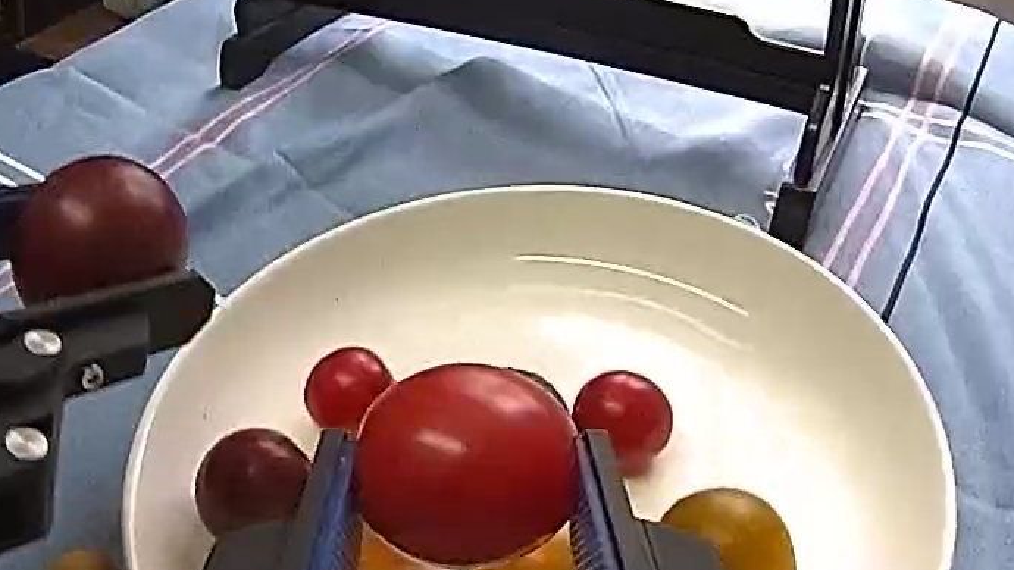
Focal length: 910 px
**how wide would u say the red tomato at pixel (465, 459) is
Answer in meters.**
0.029 m

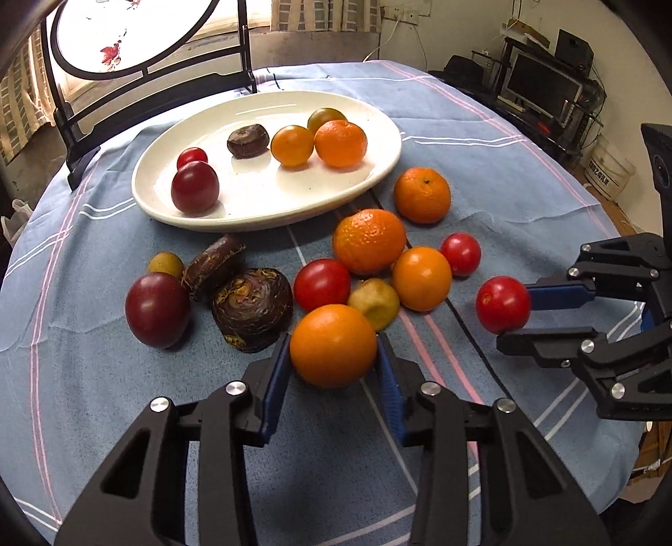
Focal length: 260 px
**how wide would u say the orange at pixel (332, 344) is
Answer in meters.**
0.037 m

